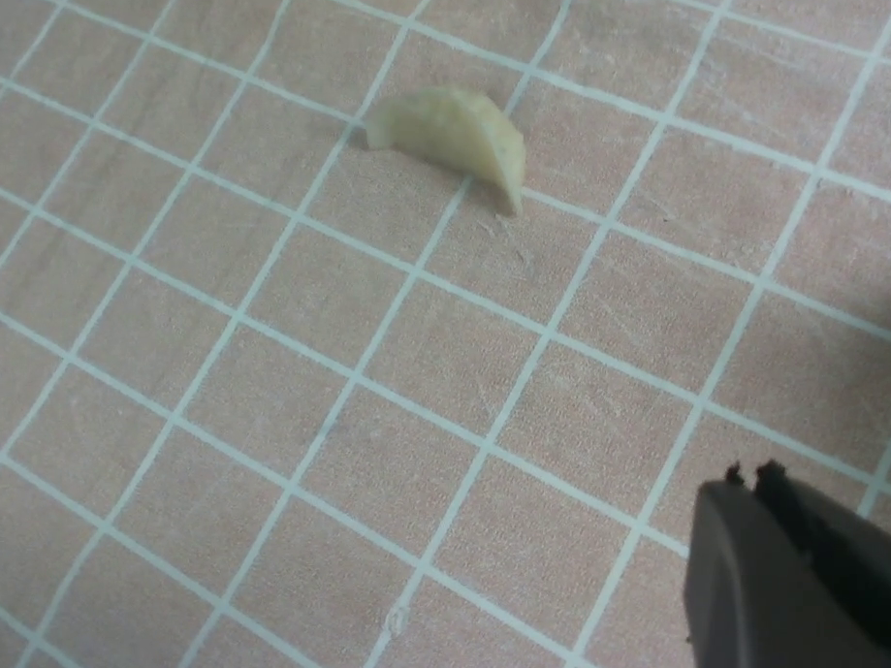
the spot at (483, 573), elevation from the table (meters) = 0.000
